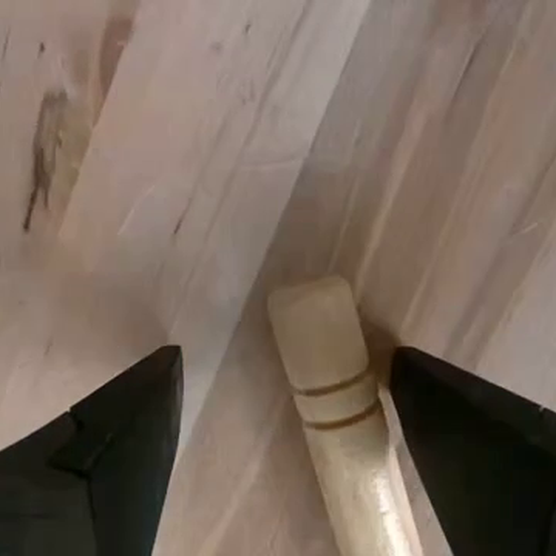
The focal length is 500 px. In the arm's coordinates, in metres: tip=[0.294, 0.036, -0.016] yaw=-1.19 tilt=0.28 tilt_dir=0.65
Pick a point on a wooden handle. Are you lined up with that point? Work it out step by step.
Wooden handle: pixel (311, 309)
Where the gripper would land: (299, 364)
Gap right in the image: about 0.002 m
Gap up in the image: about 0.013 m
Image right, in the arm's axes = (cos(yaw), sin(yaw)) = (cos(-1.19), sin(-1.19)) = (0.372, -0.928)
Image up, in the arm's axes = (-sin(yaw), cos(yaw)) = (0.928, 0.372)
Move = gap right * image right + gap up * image up = 0.002 * (0.372, -0.928) + 0.013 * (0.928, 0.372) = (0.013, 0.003) m
New position = tip + move = (0.294, 0.036) + (0.013, 0.003) = (0.307, 0.039) m
Length of the move = sqrt(0.013^2 + 0.003^2) = 0.013 m
Lined up (within 0.02 m)? 0.013 < 0.02, so yes
